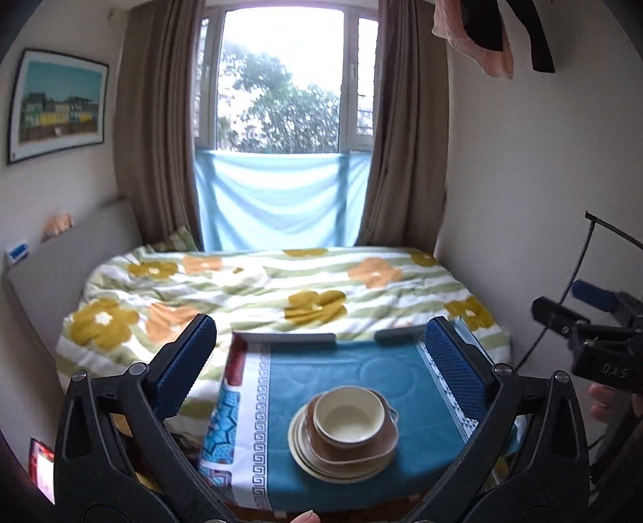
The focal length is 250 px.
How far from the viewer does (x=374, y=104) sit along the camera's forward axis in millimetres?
1424

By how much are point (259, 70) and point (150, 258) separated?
4.809 feet

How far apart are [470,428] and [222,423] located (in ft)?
1.793

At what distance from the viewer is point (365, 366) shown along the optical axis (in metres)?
0.589

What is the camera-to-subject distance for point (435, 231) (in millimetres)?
1639

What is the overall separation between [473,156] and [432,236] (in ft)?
2.152

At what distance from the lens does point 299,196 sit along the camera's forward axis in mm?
1668

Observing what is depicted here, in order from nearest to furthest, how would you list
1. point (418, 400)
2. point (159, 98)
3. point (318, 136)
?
point (418, 400) < point (159, 98) < point (318, 136)

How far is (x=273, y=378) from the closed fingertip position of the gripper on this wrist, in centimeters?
50.2

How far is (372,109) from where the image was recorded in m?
1.551

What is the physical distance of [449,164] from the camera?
57.72 inches

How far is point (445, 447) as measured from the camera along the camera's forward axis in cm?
34.7

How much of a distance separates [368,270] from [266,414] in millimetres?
1017

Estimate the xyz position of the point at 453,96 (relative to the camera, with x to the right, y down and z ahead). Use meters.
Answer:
(0.915, -1.077, 1.272)

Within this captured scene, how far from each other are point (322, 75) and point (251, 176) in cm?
90.7

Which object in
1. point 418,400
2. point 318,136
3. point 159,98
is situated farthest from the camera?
point 318,136

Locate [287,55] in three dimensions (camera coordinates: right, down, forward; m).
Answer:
(-0.239, -1.426, 1.358)

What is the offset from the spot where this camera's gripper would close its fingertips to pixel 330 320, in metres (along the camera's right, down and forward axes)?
(0.040, 0.245, 0.865)

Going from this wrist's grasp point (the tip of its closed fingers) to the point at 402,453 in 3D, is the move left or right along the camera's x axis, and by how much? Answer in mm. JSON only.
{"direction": "right", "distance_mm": 165}

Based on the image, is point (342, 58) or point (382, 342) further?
point (342, 58)

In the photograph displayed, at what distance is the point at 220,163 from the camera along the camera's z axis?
4.940ft

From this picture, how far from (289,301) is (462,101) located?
1.617m

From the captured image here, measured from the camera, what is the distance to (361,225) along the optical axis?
65.17 inches

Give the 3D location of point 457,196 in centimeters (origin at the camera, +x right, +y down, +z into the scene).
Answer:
(89.5, -36.9, 141.5)

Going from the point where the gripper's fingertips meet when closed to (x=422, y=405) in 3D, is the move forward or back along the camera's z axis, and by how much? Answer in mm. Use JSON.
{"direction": "forward", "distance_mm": 339}

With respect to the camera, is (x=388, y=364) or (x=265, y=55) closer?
(x=388, y=364)
